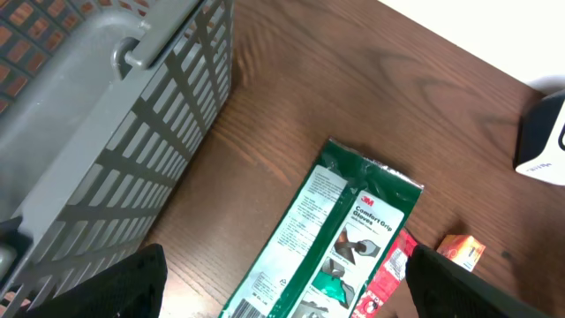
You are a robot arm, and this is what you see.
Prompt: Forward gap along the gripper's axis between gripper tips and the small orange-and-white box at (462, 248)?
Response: Approximately 198 millimeters

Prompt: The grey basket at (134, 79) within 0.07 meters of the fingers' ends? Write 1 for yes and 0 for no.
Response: 0

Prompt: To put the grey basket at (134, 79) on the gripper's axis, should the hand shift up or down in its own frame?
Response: Up

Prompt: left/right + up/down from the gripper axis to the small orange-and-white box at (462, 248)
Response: Right 222 millimeters / down 183 millimeters

